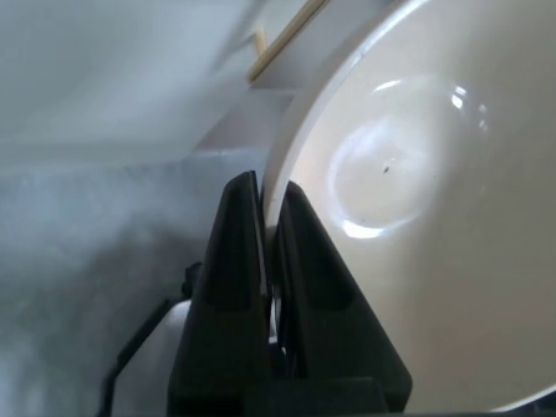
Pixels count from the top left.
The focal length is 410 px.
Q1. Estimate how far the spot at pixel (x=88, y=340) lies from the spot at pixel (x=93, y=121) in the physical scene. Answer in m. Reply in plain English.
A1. The spot at pixel (x=93, y=121) and the spot at pixel (x=88, y=340) are 0.523 m apart.

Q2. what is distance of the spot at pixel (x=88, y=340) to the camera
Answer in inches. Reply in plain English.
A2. The depth of the spot at pixel (x=88, y=340) is 30.0 in.

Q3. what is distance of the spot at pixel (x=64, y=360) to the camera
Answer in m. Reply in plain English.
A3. The camera sees the spot at pixel (x=64, y=360) at a depth of 0.739 m.

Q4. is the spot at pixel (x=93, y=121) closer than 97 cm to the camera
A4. yes

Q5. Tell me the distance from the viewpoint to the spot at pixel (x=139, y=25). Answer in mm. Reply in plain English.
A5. Measured from the camera, the spot at pixel (x=139, y=25) is 249 mm away.

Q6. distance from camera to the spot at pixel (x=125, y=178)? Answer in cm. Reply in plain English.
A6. The spot at pixel (x=125, y=178) has a depth from the camera of 82.2 cm.

